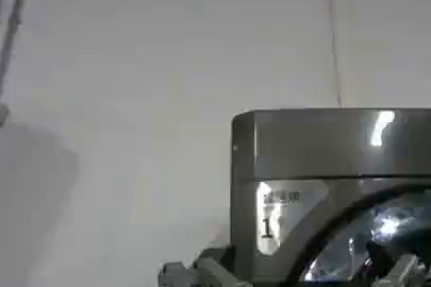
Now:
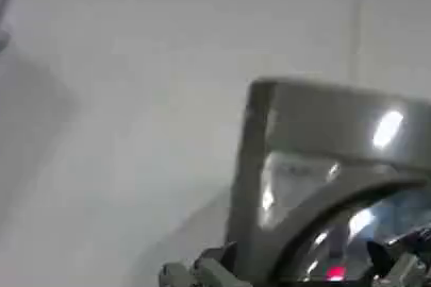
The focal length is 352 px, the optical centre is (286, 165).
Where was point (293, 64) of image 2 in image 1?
[278, 88]
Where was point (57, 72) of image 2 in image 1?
[57, 135]
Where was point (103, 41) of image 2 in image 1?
[96, 98]
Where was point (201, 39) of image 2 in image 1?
[187, 80]
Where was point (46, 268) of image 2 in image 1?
out of view
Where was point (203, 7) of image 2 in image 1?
[185, 50]
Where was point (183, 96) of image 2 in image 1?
[178, 136]
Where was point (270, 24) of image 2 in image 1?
[251, 54]
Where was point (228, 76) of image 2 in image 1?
[218, 110]
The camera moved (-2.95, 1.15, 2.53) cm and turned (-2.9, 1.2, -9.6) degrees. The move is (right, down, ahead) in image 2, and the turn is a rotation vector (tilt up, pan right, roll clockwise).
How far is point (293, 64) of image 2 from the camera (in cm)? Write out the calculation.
Same point in image 1: (278, 88)
Lens distortion: small
With the camera's turn undone = (278, 88) rotated by (2.9, -1.2, 9.6) degrees = (285, 68)
Shift in x = 285 - 293 = -8 px, too small to triangulate
Depth by eye ≈ 141.6 cm
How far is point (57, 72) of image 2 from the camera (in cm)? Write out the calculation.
Same point in image 1: (57, 135)
Lens distortion: small
With the camera's turn undone = (57, 135) rotated by (2.9, -1.2, 9.6) degrees = (54, 77)
Shift in y = 77 - 72 = 5 px, too small to triangulate
Depth by eye ≈ 122.3 cm
